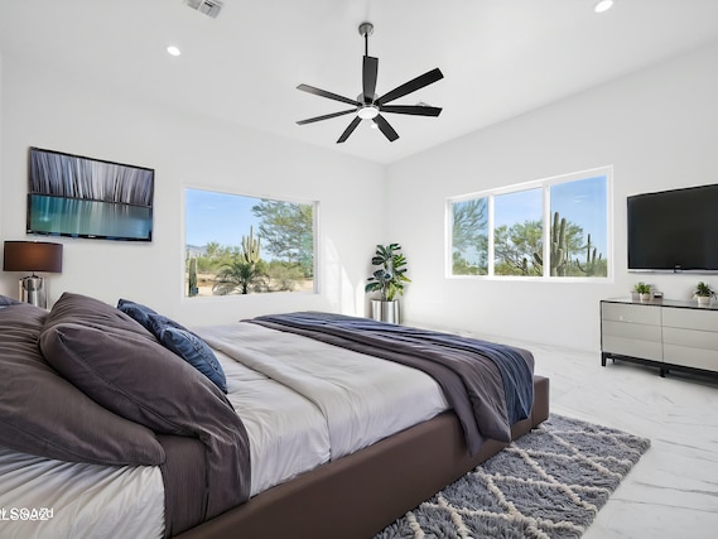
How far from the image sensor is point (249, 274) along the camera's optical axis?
488 centimetres

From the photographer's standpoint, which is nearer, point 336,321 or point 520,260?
point 336,321

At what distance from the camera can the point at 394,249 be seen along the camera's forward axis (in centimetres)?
616

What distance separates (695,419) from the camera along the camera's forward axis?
2.51 metres

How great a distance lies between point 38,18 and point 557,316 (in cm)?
582

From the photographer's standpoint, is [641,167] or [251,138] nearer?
[641,167]

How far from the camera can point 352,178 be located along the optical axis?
5.97m

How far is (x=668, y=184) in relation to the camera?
3.63 meters

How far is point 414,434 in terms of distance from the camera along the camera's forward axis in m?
1.50

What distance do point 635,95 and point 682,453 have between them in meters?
3.50

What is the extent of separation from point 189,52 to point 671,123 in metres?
4.64

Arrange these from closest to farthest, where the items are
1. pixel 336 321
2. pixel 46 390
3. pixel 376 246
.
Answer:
pixel 46 390 < pixel 336 321 < pixel 376 246

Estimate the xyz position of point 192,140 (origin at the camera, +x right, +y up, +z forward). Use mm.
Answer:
(-2041, 1571, 4191)

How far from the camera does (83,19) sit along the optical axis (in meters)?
2.65

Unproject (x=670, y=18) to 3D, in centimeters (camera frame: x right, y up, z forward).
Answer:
(252, 204, 299)

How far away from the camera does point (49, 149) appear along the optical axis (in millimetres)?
3258

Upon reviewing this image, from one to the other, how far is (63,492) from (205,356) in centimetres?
65

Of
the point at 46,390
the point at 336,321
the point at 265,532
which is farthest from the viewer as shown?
the point at 336,321

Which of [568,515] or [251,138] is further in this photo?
[251,138]

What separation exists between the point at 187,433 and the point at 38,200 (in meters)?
3.54

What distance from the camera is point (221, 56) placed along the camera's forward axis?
3153 millimetres

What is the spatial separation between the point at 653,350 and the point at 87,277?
5.54m

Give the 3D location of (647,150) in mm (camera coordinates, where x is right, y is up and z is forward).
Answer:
(2944, 1213, 3751)
